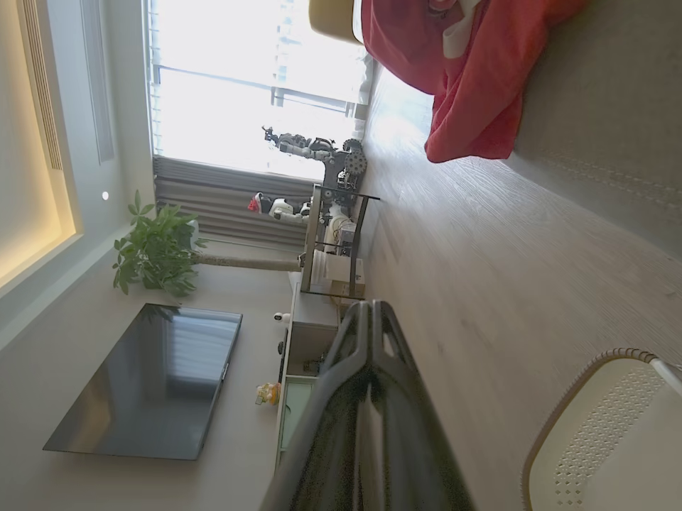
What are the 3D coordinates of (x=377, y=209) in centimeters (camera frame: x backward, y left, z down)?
(-265.0, -27.7, -33.8)

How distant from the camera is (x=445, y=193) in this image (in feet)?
4.300

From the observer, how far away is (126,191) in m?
4.044

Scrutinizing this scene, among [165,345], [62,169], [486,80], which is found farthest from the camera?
[62,169]

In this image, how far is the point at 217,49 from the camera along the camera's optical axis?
3611 mm

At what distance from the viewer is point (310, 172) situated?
4119 millimetres

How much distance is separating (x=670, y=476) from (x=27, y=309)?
3.683m

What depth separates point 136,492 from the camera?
6.042 ft

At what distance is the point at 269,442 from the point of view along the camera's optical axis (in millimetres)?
2099

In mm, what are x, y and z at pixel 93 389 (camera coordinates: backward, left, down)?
(-2278, 1523, 833)

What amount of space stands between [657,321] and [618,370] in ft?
0.521

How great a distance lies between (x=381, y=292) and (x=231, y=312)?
1.496 meters

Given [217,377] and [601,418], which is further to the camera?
[217,377]

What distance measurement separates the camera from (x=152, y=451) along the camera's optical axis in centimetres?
197.3

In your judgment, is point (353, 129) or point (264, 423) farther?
point (353, 129)

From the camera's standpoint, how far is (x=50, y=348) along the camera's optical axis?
2.614m

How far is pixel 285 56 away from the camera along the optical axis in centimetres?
365.0

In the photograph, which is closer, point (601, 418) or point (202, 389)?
point (601, 418)

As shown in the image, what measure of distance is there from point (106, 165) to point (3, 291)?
1.623 meters

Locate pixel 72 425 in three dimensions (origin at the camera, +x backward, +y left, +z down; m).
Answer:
(-2.074, 1.511, 0.960)

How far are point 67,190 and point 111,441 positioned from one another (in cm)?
222.6

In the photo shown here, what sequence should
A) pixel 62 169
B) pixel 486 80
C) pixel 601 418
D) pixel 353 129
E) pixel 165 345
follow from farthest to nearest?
pixel 353 129
pixel 62 169
pixel 165 345
pixel 601 418
pixel 486 80

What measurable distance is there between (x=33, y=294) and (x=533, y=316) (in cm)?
354.8
